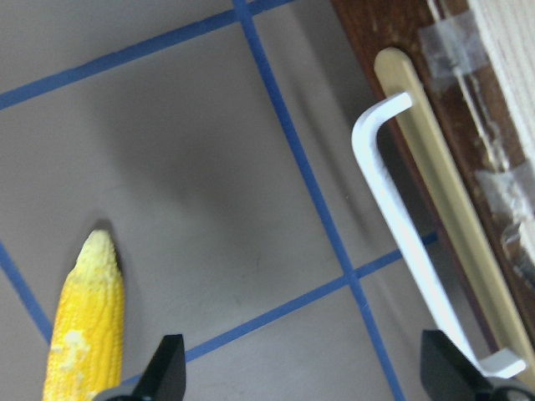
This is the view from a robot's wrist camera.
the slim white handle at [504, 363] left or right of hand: right
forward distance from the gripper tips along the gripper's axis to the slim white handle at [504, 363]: 5 centimeters
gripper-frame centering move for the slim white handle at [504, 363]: right: 12 centimeters, down: 4 centimeters
